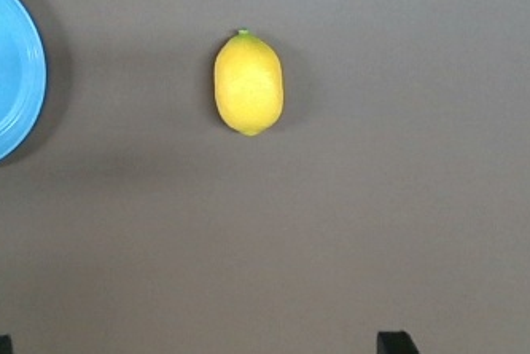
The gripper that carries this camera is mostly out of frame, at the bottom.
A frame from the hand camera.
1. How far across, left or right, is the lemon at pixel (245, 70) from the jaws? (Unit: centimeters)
2 right
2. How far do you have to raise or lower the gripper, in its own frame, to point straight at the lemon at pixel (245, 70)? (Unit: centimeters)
6 up
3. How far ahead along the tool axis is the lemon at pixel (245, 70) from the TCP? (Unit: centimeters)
36
